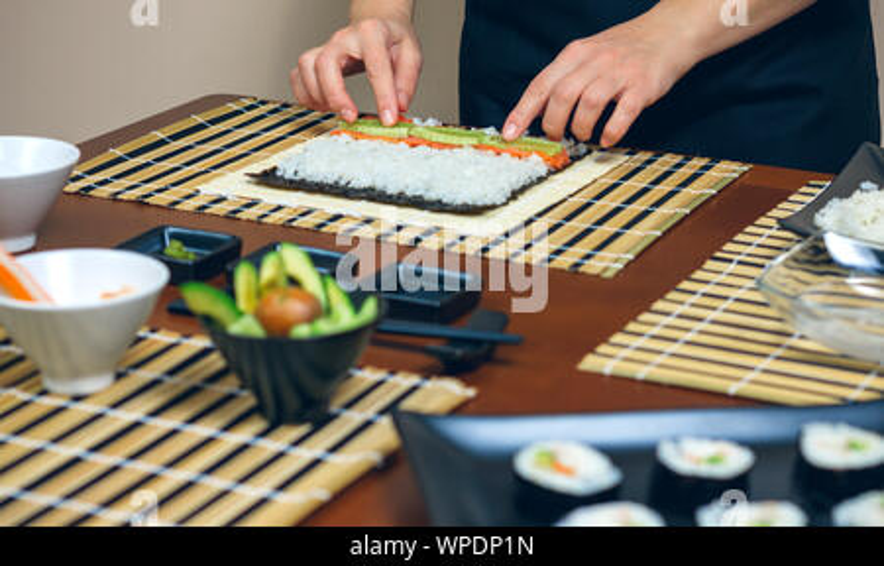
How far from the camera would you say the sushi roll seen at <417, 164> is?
~133.1 cm
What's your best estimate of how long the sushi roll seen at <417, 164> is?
~23.1 cm
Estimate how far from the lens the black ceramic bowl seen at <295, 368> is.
~93.0 cm
